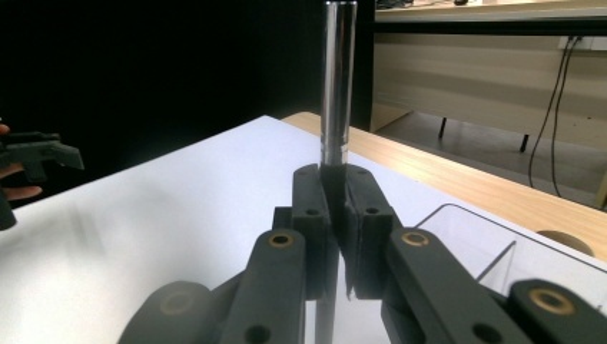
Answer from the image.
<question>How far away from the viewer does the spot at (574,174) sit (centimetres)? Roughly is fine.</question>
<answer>135 centimetres</answer>
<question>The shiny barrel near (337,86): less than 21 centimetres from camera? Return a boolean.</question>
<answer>true</answer>
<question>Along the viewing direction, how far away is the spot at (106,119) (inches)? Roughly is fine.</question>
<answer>32 inches</answer>
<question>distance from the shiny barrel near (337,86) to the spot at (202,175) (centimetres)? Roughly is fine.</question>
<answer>45 centimetres</answer>
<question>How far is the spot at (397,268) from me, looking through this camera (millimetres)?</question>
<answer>66 millimetres</answer>
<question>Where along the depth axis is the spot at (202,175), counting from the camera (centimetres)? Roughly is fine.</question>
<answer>50 centimetres</answer>
